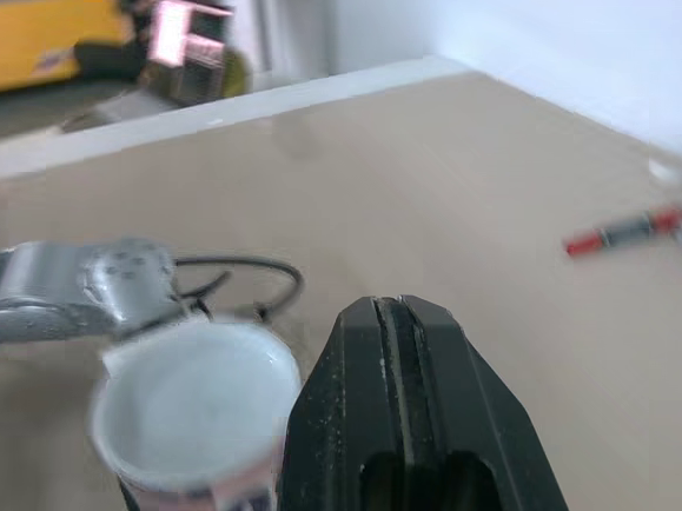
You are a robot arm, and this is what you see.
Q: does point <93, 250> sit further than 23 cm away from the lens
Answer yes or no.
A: yes
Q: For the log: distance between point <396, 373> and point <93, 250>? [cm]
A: 29.4
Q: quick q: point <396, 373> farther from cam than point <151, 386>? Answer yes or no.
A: no
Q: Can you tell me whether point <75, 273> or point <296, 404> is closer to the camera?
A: point <296, 404>
